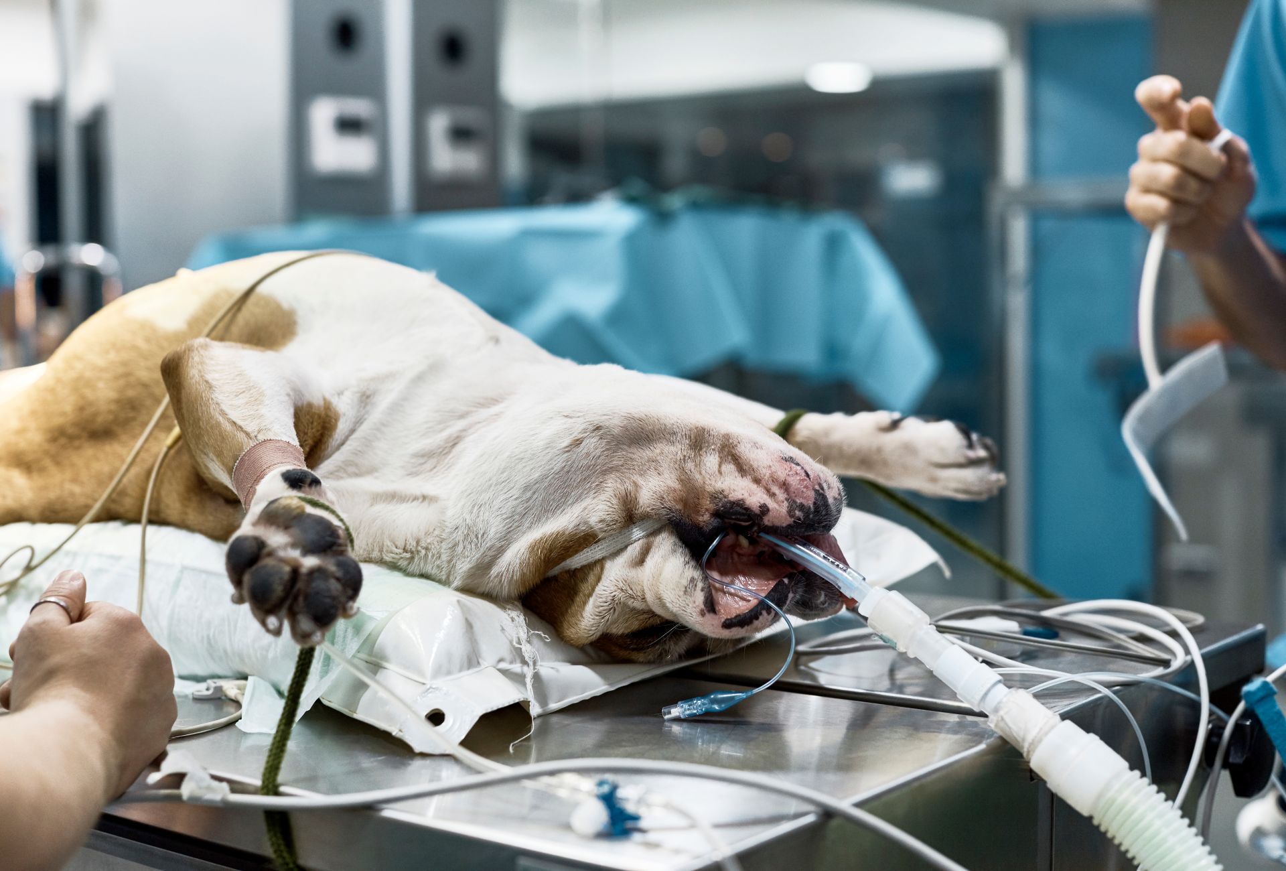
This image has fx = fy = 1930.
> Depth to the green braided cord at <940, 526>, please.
1.65 meters
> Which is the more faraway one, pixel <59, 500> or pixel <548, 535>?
Pixel <59, 500>
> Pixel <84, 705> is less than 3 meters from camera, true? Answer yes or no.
Yes
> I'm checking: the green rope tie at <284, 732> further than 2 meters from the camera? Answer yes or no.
No
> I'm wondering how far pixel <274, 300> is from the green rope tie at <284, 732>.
0.52 meters
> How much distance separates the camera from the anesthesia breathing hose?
1.23 meters
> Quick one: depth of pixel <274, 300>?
1.65 meters
